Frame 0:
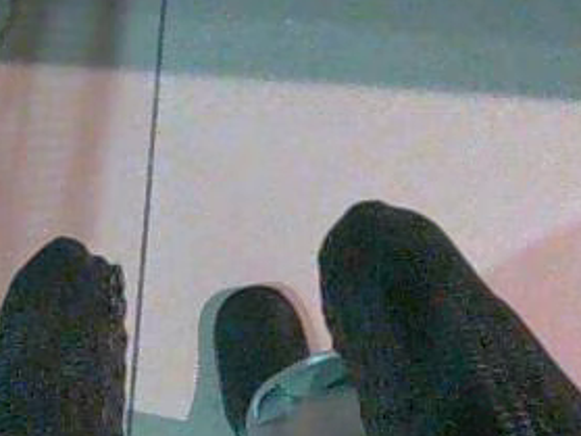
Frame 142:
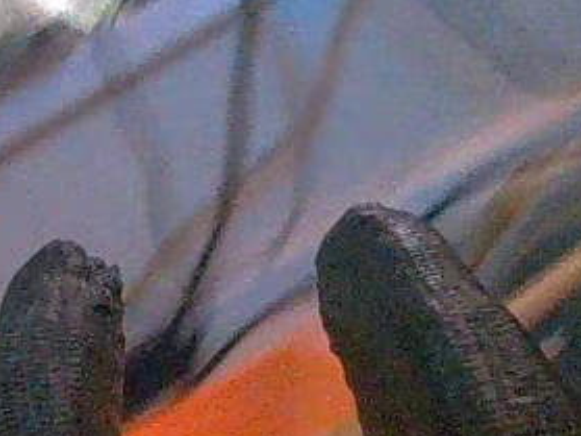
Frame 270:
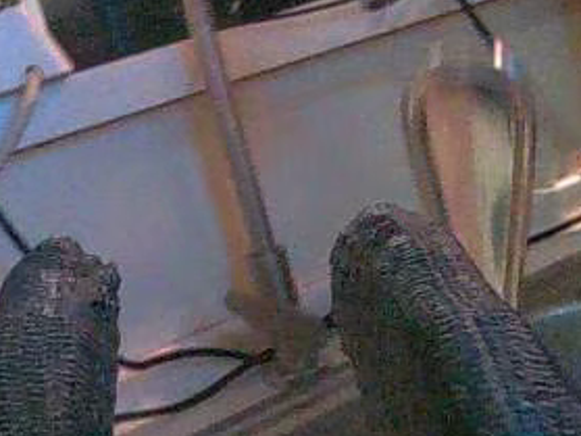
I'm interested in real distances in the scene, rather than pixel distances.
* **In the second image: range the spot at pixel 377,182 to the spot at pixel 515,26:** 14 cm
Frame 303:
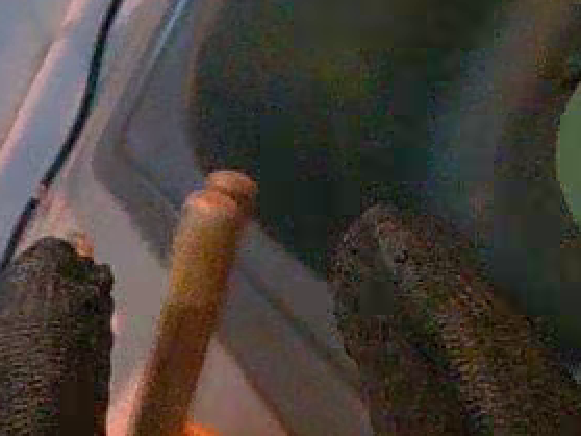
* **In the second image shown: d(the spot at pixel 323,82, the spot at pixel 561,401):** 51 cm
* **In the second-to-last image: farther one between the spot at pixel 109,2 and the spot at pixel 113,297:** the spot at pixel 109,2
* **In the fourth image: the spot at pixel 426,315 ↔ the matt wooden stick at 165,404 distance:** 4 cm
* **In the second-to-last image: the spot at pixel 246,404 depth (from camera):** 54 cm
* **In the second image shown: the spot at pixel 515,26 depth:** 58 cm
